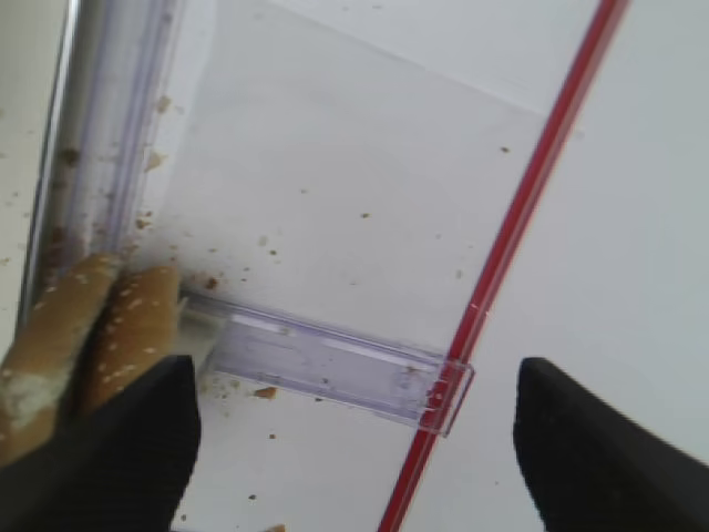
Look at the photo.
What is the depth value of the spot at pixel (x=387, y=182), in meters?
0.231 m
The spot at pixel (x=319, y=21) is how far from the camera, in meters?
0.211 m
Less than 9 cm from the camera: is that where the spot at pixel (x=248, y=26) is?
nope
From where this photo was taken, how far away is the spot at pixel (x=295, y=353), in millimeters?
254 mm
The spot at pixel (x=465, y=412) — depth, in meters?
0.267 m
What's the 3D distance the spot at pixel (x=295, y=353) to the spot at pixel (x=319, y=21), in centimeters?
14.4 cm
